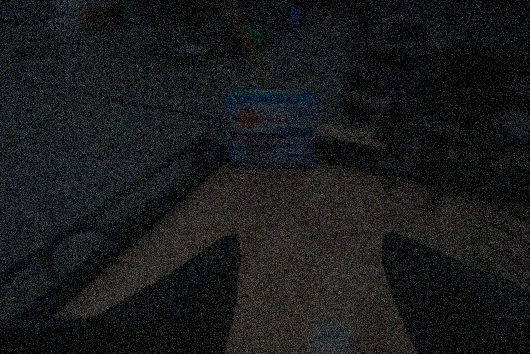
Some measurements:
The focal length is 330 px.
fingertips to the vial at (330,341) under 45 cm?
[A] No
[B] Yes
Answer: B
